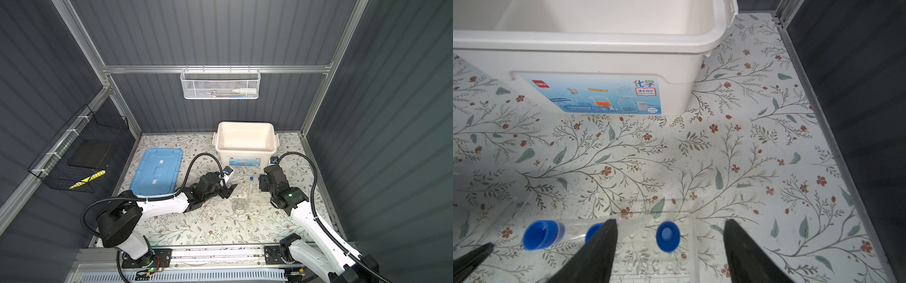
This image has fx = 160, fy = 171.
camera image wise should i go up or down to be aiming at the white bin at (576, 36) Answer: up
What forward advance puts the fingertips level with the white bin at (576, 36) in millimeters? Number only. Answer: 109
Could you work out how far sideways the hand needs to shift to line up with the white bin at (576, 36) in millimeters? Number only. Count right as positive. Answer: -85
